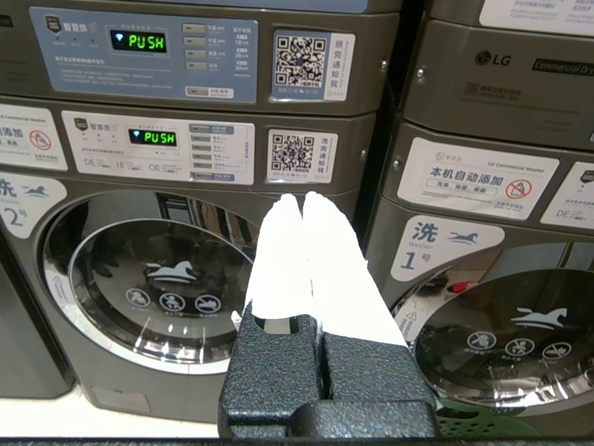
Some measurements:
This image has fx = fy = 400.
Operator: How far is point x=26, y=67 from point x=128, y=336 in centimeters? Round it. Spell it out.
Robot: Sixty-three centimetres.
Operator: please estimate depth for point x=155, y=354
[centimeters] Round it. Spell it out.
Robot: Ninety-six centimetres.
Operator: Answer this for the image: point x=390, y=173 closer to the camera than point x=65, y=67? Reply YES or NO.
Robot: NO.
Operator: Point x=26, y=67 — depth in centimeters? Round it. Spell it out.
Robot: Fifty-three centimetres.
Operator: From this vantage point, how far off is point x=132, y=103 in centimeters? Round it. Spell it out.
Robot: Fifty-six centimetres.
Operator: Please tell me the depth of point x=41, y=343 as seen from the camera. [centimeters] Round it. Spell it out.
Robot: One hundred five centimetres.
